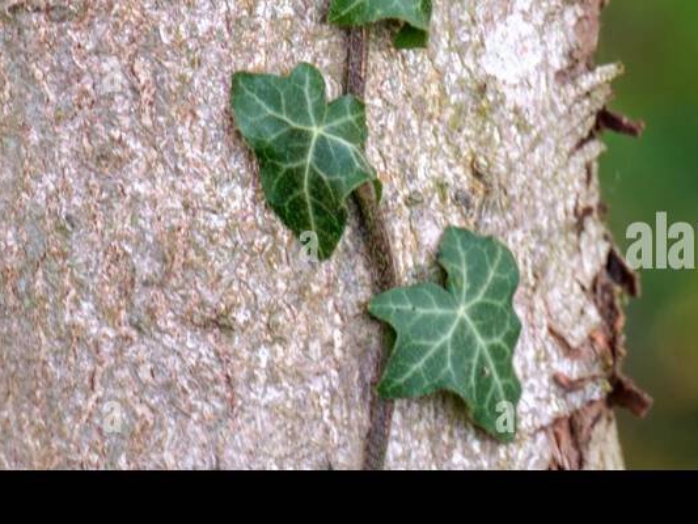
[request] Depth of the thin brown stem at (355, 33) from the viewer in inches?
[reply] 22.0 inches
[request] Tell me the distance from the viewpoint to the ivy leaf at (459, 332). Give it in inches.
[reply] 22.2 inches
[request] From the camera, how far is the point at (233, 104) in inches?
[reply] 21.6 inches
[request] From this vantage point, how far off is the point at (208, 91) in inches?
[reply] 21.6 inches
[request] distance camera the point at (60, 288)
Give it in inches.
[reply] 21.7 inches
